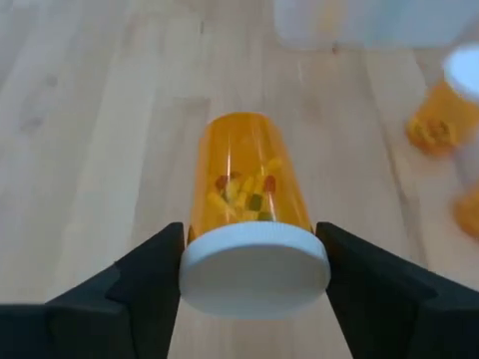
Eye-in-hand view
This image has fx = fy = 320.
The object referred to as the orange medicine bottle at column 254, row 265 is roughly 70 mm long.
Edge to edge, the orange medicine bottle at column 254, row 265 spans 37 mm.
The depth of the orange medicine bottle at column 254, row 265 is 86 mm.
